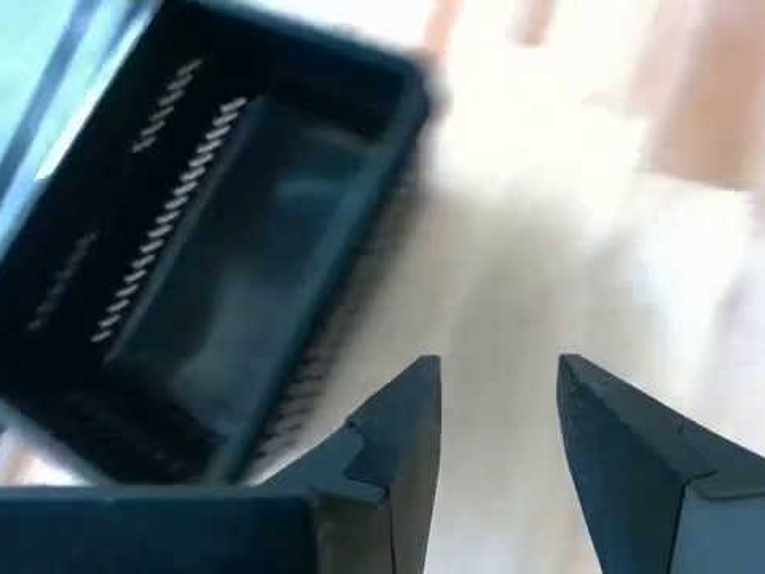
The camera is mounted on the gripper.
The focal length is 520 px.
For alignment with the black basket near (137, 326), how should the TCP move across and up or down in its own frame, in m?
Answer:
Left: 0.144 m, then down: 0.031 m.
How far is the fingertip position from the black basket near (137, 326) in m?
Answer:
0.178 m.
